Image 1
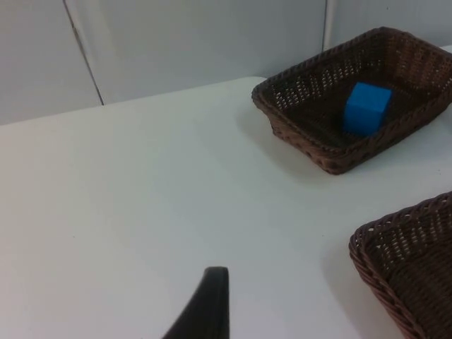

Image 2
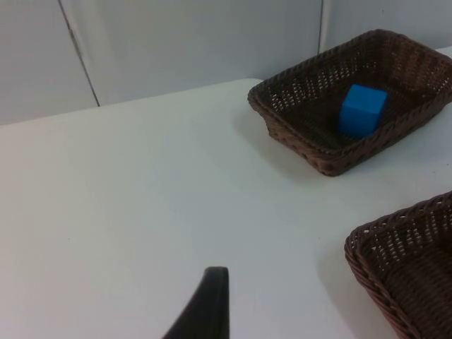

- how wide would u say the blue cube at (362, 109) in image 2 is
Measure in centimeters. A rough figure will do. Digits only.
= 5
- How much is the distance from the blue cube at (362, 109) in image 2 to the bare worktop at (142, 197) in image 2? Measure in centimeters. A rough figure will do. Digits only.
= 32
